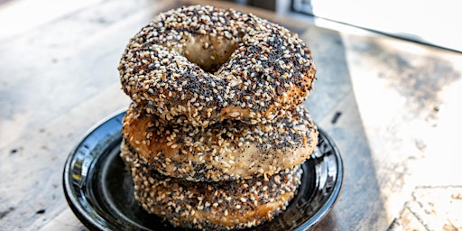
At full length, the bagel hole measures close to 3.0 centimetres.
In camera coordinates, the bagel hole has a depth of 48.6 centimetres.
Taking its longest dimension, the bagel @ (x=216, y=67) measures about 10.5 centimetres.
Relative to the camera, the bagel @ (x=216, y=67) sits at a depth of 49.2 centimetres.
